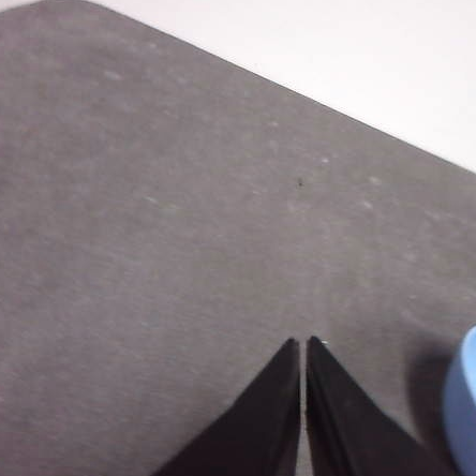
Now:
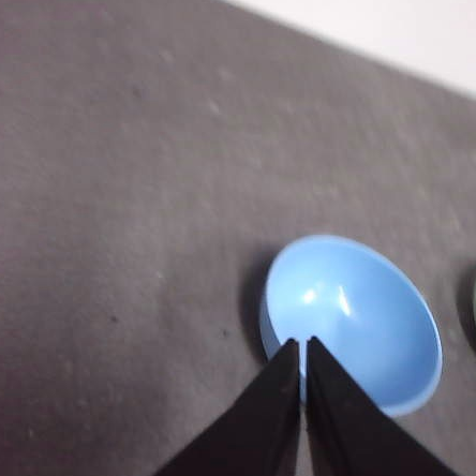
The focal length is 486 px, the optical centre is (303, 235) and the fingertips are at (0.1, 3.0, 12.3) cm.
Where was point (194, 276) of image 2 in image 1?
[359, 350]
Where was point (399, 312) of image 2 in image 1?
out of view
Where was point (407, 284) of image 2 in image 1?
out of view
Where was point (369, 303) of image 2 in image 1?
out of view
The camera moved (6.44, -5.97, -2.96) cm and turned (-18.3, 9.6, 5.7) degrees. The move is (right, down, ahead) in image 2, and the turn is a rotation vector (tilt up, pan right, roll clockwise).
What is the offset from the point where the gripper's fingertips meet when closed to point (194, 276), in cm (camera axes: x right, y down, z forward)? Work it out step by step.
Same point in image 1: (359, 350)
Lens distortion: small
Corrected for the turn = (359, 350) rotated by (18.3, -9.6, -5.7) degrees = (280, 190)
Shift in x = 280 - 194 = 86 px
Pixels from centre = 280 - 303 = -23 px
Depth = (focal length * move right - pixels from centre * move ahead) / shift = (486 * 6.44 - (-23) * (-2.96)) / 86 = (3129.84 - 68.08) / 86 = 3061.76 / 86 = 35.6 cm
Right of the camera = (x - centre x) * depth / focal length = (194 - 303) * 35.6 / 486 = -8.0 cm
Down from the camera = (y - centre y) * depth / focal length = (276 - 235) * 35.6 / 486 = 3.0 cm
From the fingertips = (right, down, depth) - fingertips = (-8.0, 3.0, 35.6) - (0.1, 3.0, 12.3) = (-8.1, 0.0, 23.3) cm
Between the fingers? no
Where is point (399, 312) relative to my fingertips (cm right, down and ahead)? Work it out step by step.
Same point in image 1: out of view, so can't triangulate
Depth by eye ~ 37.8 cm
Right of the camera = (x - centre x) * depth / focal length = (399 - 303) * 37.8 / 486 = 7.5 cm
Down from the camera = (y - centre y) * depth / focal length = (312 - 235) * 37.8 / 486 = 6.0 cm
From the fingertips = (right, down, depth) - fingertips = (7.5, 6.0, 37.8) - (0.1, 3.0, 12.3) = (7.4, 3.0, 25.5) cm
Between the fingers? no
